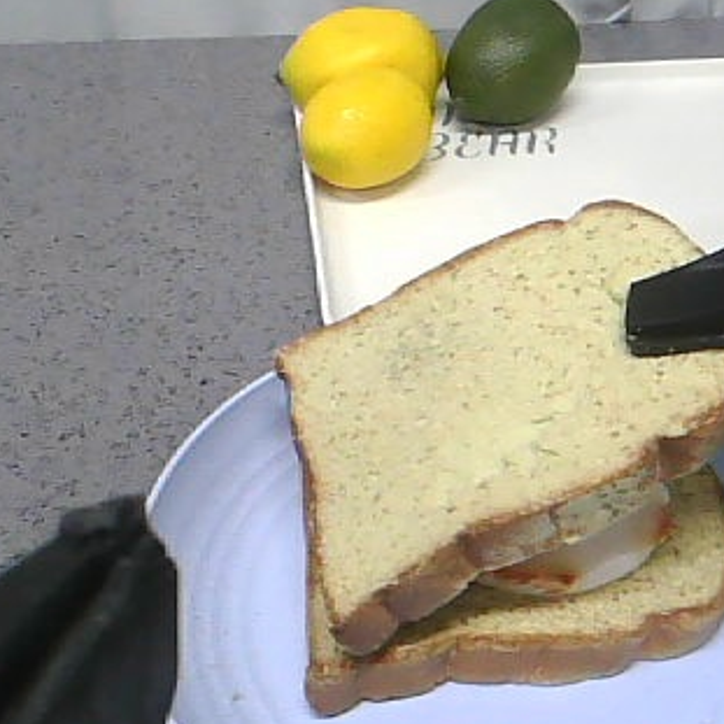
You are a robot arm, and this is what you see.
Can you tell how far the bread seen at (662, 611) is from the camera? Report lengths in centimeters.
34.8 cm
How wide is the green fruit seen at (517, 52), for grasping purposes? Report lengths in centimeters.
6.2 cm
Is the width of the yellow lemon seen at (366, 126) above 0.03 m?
Yes
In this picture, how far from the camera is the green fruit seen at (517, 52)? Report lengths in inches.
23.8 in
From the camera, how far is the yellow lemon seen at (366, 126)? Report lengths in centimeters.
54.9 cm
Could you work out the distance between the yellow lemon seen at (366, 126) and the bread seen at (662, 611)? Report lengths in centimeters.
29.4 cm
